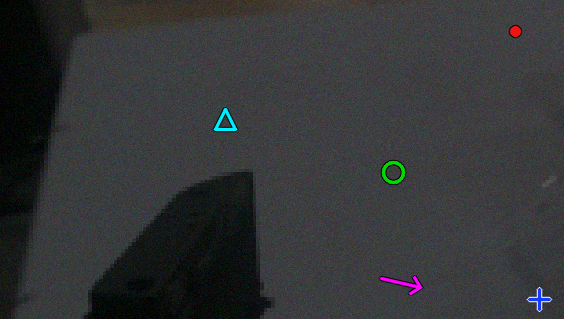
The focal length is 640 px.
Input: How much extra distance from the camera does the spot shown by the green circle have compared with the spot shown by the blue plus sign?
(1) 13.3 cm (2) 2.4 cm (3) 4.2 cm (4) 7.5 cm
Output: 4
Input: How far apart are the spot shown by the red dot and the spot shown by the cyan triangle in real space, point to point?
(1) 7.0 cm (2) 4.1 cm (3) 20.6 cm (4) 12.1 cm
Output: 3
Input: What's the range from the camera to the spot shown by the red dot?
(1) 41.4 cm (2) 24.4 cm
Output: 1
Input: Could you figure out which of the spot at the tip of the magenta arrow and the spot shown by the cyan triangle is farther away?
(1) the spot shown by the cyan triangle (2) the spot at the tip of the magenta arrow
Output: 1
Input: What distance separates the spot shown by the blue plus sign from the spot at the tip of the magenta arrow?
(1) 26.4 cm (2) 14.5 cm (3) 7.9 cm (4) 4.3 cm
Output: 4
